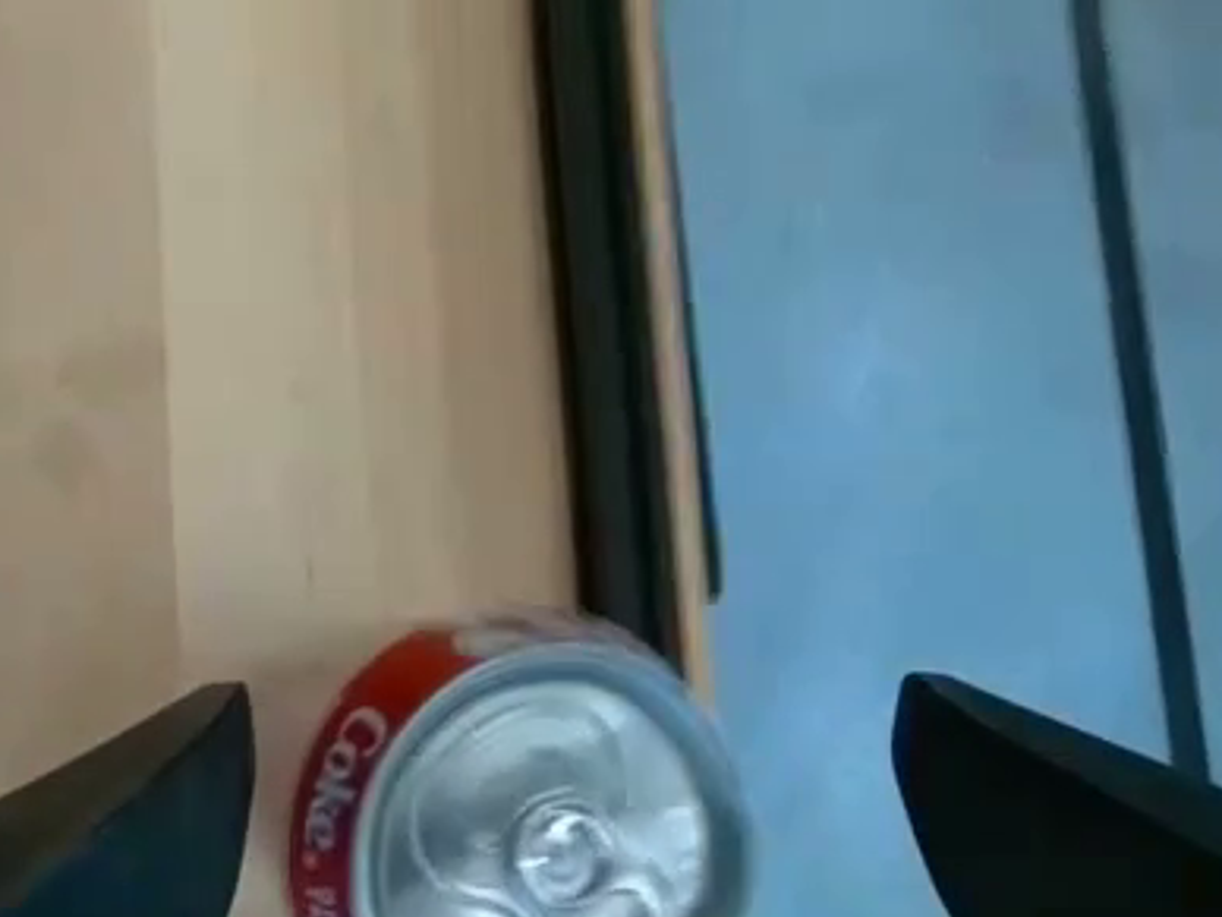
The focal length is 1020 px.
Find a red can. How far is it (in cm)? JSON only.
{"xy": [521, 830], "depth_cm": 12.3}
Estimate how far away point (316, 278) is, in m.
0.245
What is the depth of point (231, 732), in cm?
10.6
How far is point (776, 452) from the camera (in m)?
1.270
